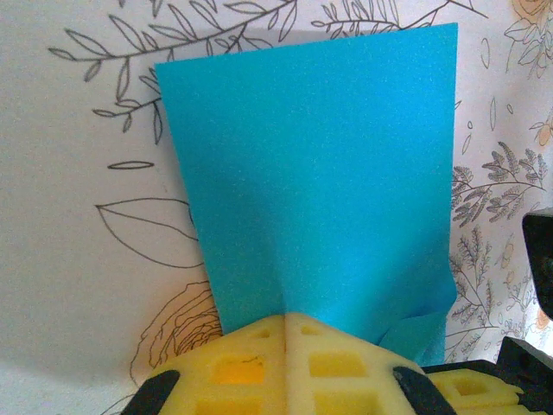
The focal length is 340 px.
distance camera the surface at x=269, y=355
(Unit: mm) Roughly is fine.
Answer:
69 mm.
Depth of the surface at x=251, y=234 from the viewer? (Unit: mm) Roughly is fine.
Answer:
81 mm.
I'm wondering how far the surface at x=337, y=207 is from the surface at x=251, y=234. (Unit: mm) Roughly is fine.
Answer:
27 mm.
What's the depth to the surface at x=337, y=207? (Unit: mm) Roughly is fine.
Answer:
93 mm.
Tell me the distance from the camera to the surface at x=221, y=167. (Unit: mm) Roughly is fine.
Answer:
72 mm.
How far is the surface at x=208, y=83 from where the picture was taken? (Unit: mm) Roughly is fine.
Answer:
66 mm.
Checking: how far is the surface at x=182, y=155 from my camera right now? (Unit: mm) Roughly is fine.
Answer:
67 mm.
What's the depth of the surface at x=530, y=89 in this frame? (Unit: mm) Roughly is fine.
Answer:
144 mm.
